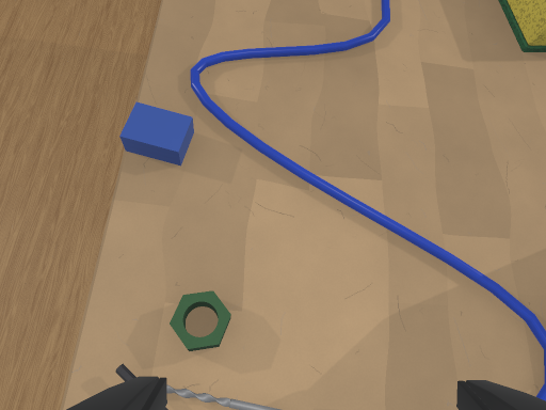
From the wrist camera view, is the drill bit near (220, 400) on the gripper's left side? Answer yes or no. Yes
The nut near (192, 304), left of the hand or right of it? Left
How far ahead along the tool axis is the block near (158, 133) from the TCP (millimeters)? 116 mm
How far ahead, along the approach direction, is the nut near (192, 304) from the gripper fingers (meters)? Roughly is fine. 0.08 m
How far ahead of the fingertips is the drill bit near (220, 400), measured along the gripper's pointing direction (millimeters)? 67 mm
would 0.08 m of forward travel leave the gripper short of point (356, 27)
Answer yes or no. Yes
